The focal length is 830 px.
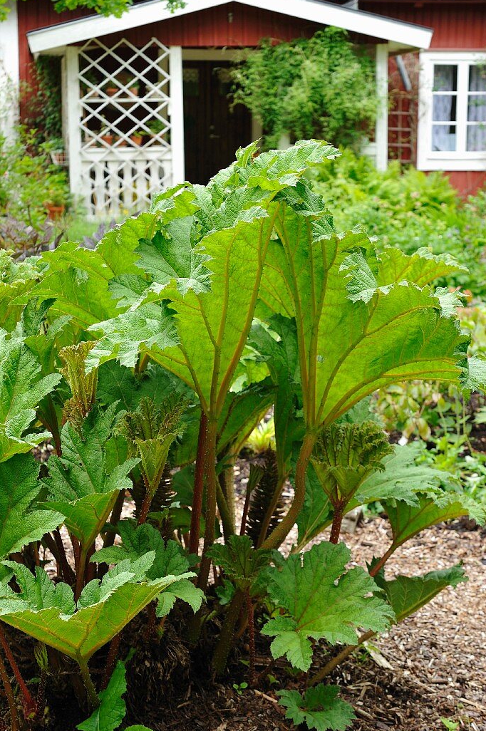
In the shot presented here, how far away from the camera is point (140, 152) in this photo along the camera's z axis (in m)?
13.6

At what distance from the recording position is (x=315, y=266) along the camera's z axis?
66.9 inches

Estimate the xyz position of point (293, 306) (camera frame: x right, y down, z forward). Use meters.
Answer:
(0.12, -0.14, 1.92)

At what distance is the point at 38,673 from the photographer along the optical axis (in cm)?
185

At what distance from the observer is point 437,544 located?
12.0 feet

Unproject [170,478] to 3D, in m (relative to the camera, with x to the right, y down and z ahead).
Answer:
(-0.18, 0.28, 2.05)

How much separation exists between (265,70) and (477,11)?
184 inches

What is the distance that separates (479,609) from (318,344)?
1.68 meters

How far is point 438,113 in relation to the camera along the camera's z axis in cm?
1599

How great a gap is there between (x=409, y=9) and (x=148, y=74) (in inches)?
199

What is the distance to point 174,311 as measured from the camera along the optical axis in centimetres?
160

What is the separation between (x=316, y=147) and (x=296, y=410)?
68cm

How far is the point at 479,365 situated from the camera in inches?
65.9

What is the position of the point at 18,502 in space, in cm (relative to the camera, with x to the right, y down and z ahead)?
(-44, 27, 162)

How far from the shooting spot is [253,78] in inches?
560

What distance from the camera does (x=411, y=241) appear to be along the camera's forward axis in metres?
8.93

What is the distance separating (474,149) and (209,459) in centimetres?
1553

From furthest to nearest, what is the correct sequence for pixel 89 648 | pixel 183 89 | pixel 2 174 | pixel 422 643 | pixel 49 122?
pixel 183 89
pixel 49 122
pixel 2 174
pixel 422 643
pixel 89 648

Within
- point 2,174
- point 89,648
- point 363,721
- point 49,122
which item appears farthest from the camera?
point 49,122

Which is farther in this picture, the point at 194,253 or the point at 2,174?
the point at 2,174

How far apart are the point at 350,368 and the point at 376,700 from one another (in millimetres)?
977

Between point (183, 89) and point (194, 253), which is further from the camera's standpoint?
point (183, 89)

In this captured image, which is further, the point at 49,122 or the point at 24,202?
the point at 49,122
